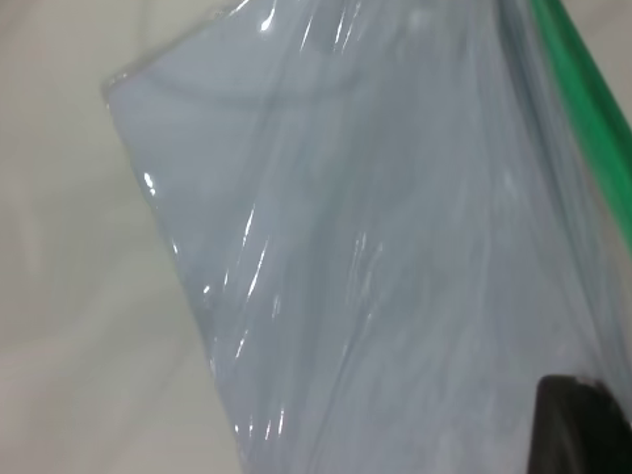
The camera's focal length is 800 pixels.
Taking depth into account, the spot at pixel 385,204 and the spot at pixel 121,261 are 13.1cm apart.
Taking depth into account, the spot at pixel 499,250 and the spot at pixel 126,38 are 21.4cm apart.
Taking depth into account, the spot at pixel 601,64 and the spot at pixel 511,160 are 5.0cm apart.
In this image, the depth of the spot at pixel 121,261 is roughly 37.5cm.
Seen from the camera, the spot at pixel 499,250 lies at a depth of 31.0cm.
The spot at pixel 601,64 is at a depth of 31.0cm.
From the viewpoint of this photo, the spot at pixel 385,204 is 33.1cm away.
